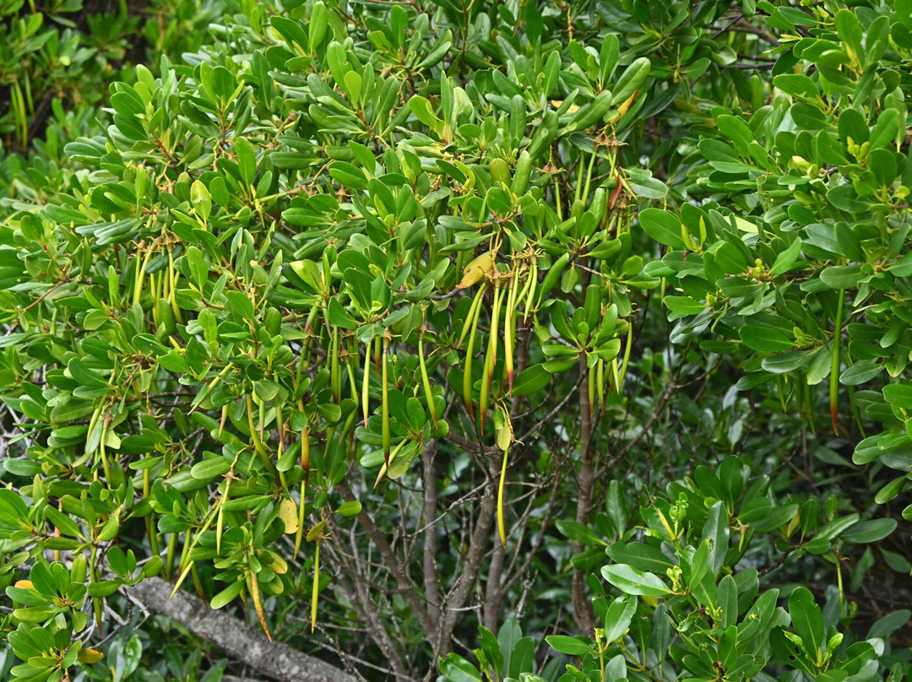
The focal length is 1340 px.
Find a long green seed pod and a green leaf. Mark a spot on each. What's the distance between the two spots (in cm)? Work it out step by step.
Long green seed pod: pixel (835, 362), depth ≈ 166.7 cm
Green leaf: pixel (635, 581), depth ≈ 170.1 cm
Gap across the image ≈ 37.2 cm
Depth gap = 170.1 − 166.7 = 3.4 cm
Total distance = √(gap across the image² + depth gap²) = √(37.2² + 3.4²) = 37.4 cm
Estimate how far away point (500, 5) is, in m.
2.07
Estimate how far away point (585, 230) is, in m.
1.78
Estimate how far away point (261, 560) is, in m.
1.86
